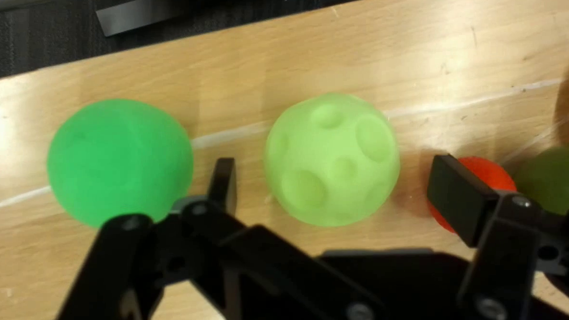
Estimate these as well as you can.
Tell me the distance between the camera and the bright green ball located at (x=118, y=160). Round it.
=> 14 centimetres.
How far does the spot at pixel (x=222, y=102) lie from the point of view of this shot? Round it.
=> 19 centimetres.
What's the distance between the spot at pixel (x=519, y=99) and the bright green ball located at (x=118, y=160)? Round it.
=> 23 centimetres.
how far away is the spot at pixel (x=128, y=34) from the camera in this shot
Round it.
=> 97 centimetres.
